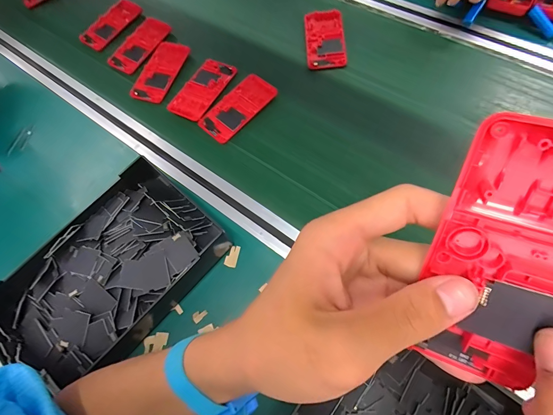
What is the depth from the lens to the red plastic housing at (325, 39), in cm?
52.3
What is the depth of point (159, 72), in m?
0.530
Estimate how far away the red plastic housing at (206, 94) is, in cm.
50.4
